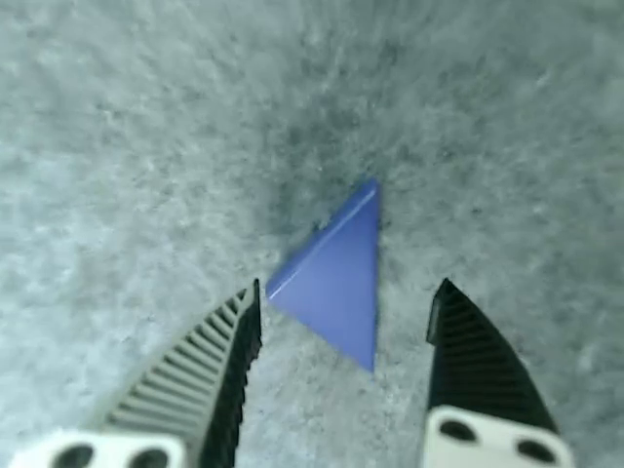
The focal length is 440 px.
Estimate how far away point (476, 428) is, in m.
0.074
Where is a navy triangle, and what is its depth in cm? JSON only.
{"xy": [336, 278], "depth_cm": 13.5}
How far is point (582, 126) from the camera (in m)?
0.126
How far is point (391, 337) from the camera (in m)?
0.154
